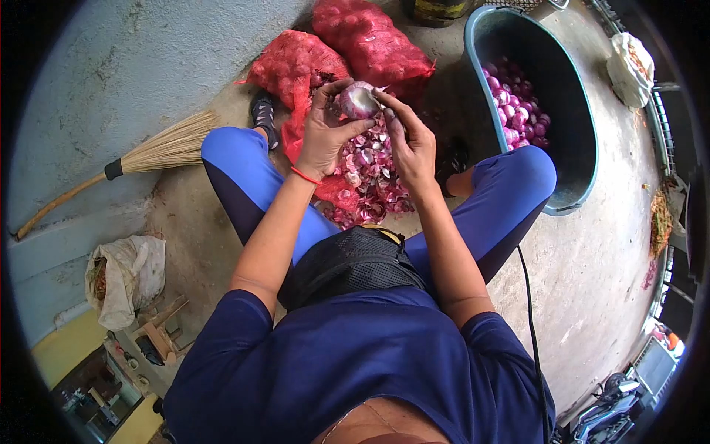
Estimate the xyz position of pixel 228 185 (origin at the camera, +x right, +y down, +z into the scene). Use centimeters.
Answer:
(-21.0, -6.1, 32.9)

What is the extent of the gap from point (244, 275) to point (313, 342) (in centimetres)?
17.6

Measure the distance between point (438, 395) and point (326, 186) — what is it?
0.651 meters

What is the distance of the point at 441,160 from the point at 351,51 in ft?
1.579

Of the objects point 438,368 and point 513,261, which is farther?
point 513,261

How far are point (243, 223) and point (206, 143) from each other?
15.7 cm

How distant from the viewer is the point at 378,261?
320 mm

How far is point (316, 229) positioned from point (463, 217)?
0.904 ft

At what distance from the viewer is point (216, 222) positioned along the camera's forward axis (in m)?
0.847

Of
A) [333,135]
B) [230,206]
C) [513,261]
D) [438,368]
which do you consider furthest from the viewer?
[513,261]

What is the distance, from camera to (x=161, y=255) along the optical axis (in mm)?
833

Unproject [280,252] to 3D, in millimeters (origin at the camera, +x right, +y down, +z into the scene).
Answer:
(-115, 45, 331)

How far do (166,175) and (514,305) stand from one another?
5.865 feet

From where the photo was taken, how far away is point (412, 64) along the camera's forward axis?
519mm

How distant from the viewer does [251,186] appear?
0.333 m

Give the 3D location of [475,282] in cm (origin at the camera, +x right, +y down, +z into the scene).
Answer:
(18.7, 9.4, 31.4)

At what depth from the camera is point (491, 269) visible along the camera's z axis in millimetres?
357

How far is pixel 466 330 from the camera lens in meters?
0.242

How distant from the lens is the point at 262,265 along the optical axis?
31.5 cm

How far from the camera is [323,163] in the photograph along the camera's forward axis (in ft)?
0.997

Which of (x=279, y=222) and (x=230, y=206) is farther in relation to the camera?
(x=230, y=206)

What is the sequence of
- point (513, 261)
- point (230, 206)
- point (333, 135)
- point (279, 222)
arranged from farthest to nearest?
point (513, 261) → point (230, 206) → point (279, 222) → point (333, 135)
